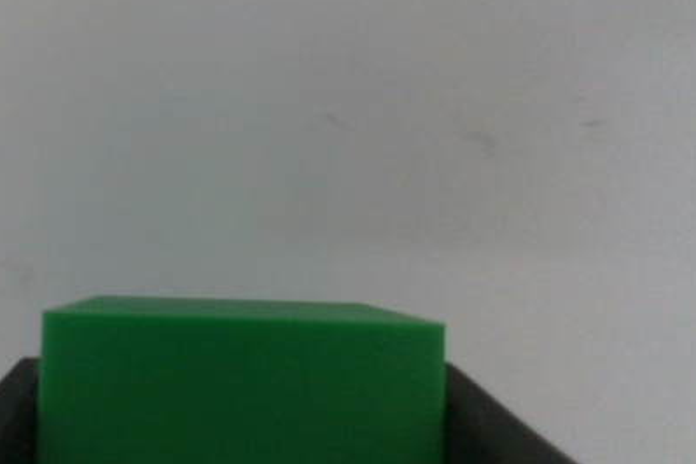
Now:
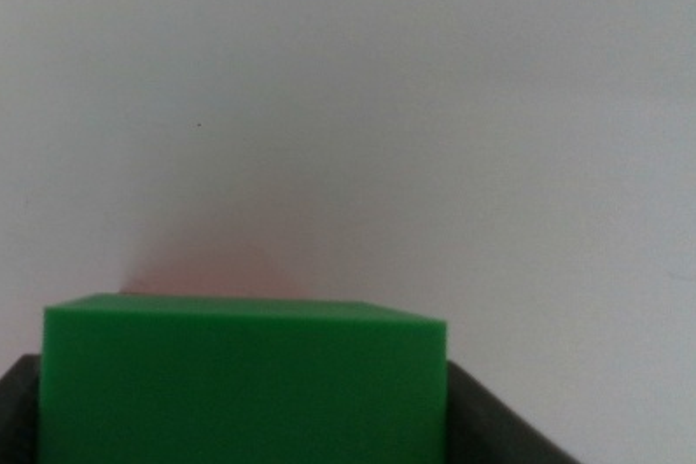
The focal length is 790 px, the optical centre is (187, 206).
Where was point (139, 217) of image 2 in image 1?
out of view
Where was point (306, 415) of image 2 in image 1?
moved
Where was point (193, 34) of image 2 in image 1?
out of view
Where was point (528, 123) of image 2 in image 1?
out of view
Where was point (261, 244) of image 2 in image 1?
out of view
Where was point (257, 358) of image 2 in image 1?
moved
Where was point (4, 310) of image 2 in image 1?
out of view
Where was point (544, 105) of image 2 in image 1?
out of view
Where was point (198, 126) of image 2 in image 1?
out of view
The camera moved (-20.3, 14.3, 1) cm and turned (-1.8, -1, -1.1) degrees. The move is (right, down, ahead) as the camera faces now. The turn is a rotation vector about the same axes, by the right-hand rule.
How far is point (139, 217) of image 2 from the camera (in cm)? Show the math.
In image 1: out of view, so can't triangulate
Estimated depth ≈ 19.6 cm
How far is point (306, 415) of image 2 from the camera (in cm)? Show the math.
In image 1: it moved, so can't triangulate
Estimated depth ≈ 10.3 cm
